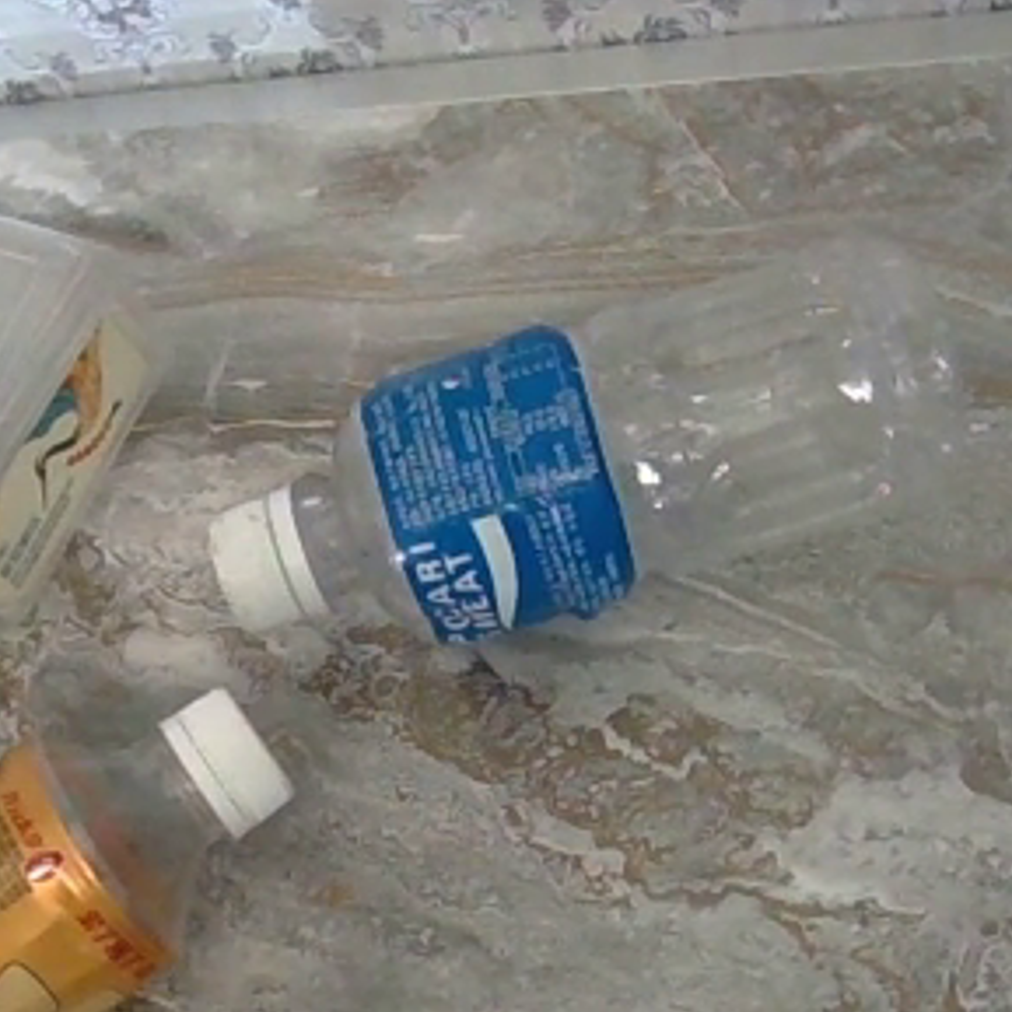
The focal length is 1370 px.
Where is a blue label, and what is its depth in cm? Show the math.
Pixel: (484, 449)
Edges: (459, 356), (534, 622)
Size in the image = √((534 - 459)² + (622 - 356)²) = 276 px
Real size ≈ 6.0 cm
Depth = focal length × real size / size in the image = 1370 × 6.0 / 276 = 29.8 cm
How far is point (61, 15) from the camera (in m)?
0.47
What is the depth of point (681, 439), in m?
0.28
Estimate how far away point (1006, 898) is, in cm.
27.4
